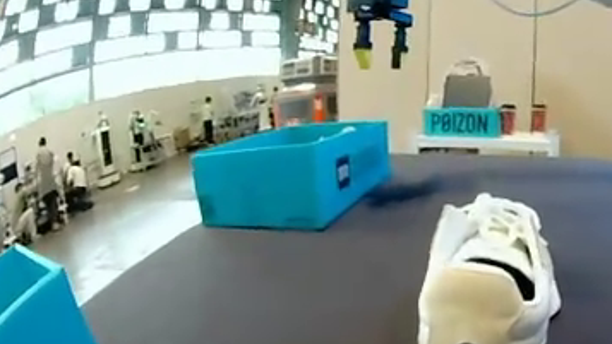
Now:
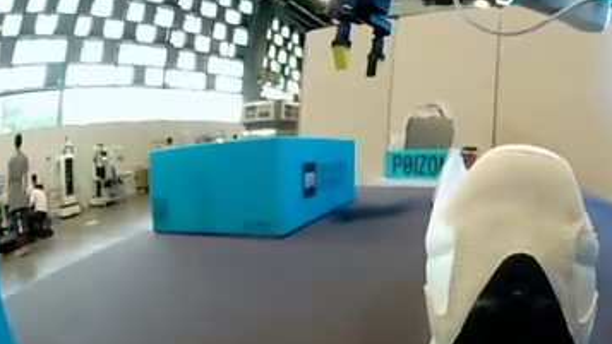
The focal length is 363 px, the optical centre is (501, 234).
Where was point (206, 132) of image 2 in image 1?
[245, 88]
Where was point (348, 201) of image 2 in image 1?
[384, 179]
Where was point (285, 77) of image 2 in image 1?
[323, 27]
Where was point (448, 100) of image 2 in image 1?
[485, 57]
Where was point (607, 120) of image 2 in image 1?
out of view
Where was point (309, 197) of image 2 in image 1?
[344, 187]
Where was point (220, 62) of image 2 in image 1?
[255, 18]
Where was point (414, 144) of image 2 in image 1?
[452, 102]
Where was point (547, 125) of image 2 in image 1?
[586, 82]
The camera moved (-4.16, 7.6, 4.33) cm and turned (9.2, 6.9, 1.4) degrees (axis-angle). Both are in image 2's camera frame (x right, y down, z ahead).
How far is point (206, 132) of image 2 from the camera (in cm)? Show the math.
Match in image 1: (245, 88)
Lens distortion: too large to triangulate
Depth by eye ~ 417.0 cm
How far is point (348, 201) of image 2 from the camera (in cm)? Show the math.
Match in image 1: (384, 179)
Lens distortion: too large to triangulate
Depth by eye ~ 73.7 cm
